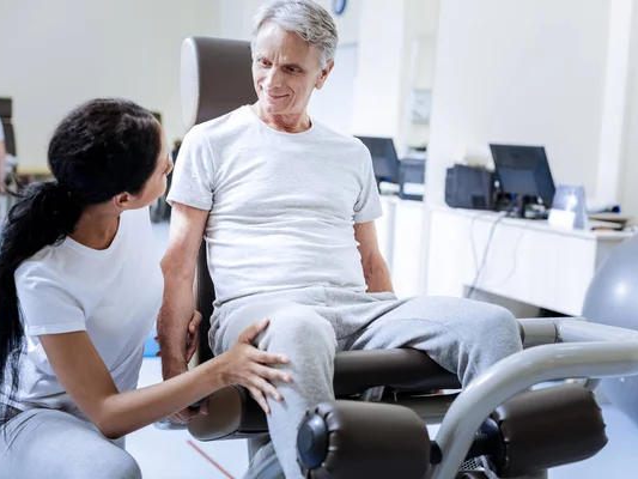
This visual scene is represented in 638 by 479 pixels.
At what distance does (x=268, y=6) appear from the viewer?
183 cm

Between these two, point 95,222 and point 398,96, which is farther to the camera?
point 398,96

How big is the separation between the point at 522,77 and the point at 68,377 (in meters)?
3.85

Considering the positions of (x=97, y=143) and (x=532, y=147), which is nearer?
(x=97, y=143)

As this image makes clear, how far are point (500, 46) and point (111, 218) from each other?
3583 mm

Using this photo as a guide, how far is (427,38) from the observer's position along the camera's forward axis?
186 inches

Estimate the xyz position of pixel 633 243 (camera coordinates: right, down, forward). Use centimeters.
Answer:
(108, 1, 316)

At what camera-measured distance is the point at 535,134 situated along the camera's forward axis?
493 centimetres

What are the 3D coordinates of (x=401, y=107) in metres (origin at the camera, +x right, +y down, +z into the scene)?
(0.44, -0.70, 4.90)

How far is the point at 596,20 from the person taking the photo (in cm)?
502

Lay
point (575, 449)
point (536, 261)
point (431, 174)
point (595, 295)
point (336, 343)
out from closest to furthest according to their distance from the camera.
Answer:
point (575, 449)
point (336, 343)
point (595, 295)
point (536, 261)
point (431, 174)

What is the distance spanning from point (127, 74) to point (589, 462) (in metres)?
7.90

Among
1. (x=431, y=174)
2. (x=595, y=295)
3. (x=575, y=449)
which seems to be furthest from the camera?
(x=431, y=174)

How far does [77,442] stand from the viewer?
142cm

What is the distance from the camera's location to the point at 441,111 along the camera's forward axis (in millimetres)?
4724

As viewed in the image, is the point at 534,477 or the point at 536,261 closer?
the point at 534,477

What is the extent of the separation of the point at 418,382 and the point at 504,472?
0.29 meters

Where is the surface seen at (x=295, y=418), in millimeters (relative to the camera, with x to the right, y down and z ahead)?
(-35, 265, 1372)

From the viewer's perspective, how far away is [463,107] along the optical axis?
4.74m

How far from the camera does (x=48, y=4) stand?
943cm

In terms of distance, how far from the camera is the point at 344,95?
5296mm

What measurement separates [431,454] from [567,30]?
403 centimetres

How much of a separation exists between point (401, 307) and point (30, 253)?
2.19ft
